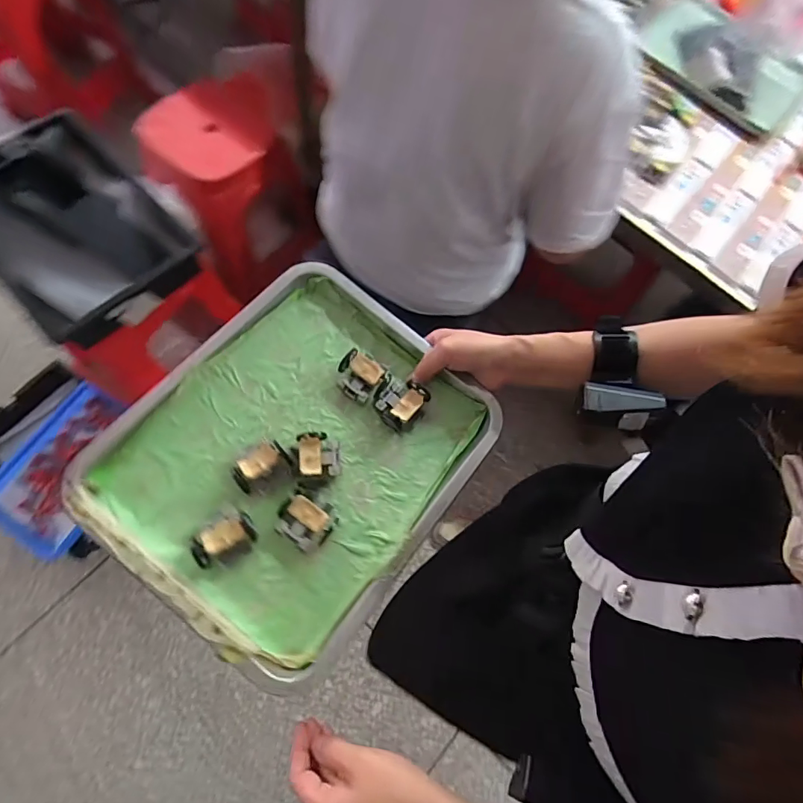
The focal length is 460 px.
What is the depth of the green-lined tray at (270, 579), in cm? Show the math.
Edge pixels: (405, 325), (170, 607)
True size ≈ 33.0 cm
Apparent size = √((405 − 170)² + (607 − 325)²) = 367 px
Distance = focal length × true size / apparent size = 460 × 33.0 / 367 = 41.4 cm
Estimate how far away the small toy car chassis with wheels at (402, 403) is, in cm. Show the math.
Edge pixels: (412, 381), (386, 425)
True size ≈ 4.8 cm
Apparent size = √((412 − 386)² + (425 − 381)²) = 51 px
Distance = focal length × true size / apparent size = 460 × 4.8 / 51 = 43.3 cm
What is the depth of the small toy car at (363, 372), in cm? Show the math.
Edge pixels: (341, 358), (381, 391)
True size ≈ 4.8 cm
Apparent size = √((381 − 341)² + (391 − 358)²) = 52 px
Distance = focal length × true size / apparent size = 460 × 4.8 / 52 = 42.5 cm
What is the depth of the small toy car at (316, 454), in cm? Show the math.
Edge pixels: (316, 432), (316, 477)
True size ≈ 4.0 cm
Apparent size = 477 − 432 = 45 px
Distance = focal length × true size / apparent size = 460 × 4.0 / 45 = 40.9 cm
